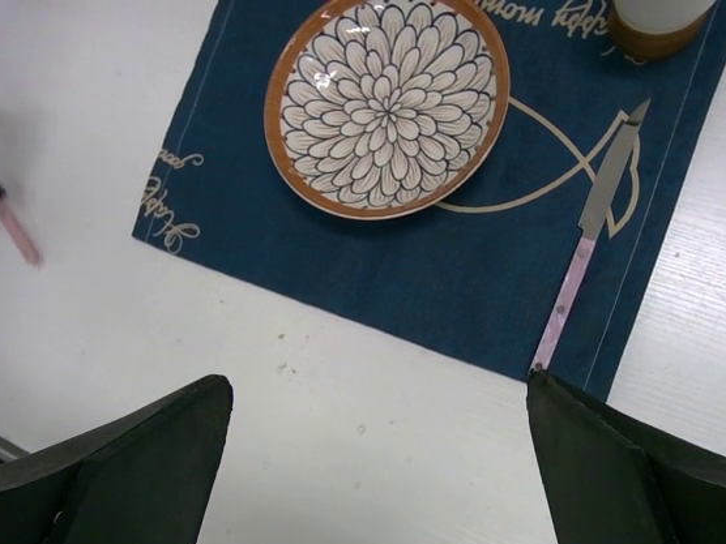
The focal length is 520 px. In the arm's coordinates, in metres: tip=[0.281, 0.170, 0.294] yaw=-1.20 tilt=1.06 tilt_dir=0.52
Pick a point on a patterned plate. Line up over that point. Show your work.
Patterned plate: at (388, 97)
Going straight down, the gripper lands at: (480, 393)
Offset right in the image ≈ -0.067 m
Offset up in the image ≈ 0.252 m
Image right, in the arm's axes = (cos(yaw), sin(yaw)) = (cos(-1.20), sin(-1.20)) = (0.362, -0.932)
Image up, in the arm's axes = (-sin(yaw), cos(yaw)) = (0.932, 0.362)
Move = offset right × image right + offset up × image up = -0.067 × (0.362, -0.932) + 0.252 × (0.932, 0.362) = (0.211, 0.154) m
Target = tip + move = (0.281, 0.170) + (0.211, 0.154) = (0.492, 0.324) m
Length of the move = √(0.211² + 0.154²) = 0.261 m
Lined up before the move (within 0.02 m)? 0.261 ≥ 0.02, so no
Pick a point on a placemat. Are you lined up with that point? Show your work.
Placemat: at (458, 277)
Going straight down, the gripper lands at: (480, 393)
Offset right in the image ≈ -0.013 m
Offset up in the image ≈ 0.093 m
Image right, in the arm's axes = (cos(yaw), sin(yaw)) = (cos(-1.20), sin(-1.20)) = (0.362, -0.932)
Image up, in the arm's axes = (-sin(yaw), cos(yaw)) = (0.932, 0.362)
Move = offset right × image right + offset up × image up = -0.013 × (0.362, -0.932) + 0.093 × (0.932, 0.362) = (0.082, 0.046) m
Target = tip + move = (0.281, 0.170) + (0.082, 0.046) = (0.363, 0.216) m
Length of the move = √(0.082² + 0.046²) = 0.094 m
Lined up (within 0.02 m)? 0.094 ≥ 0.02, so no
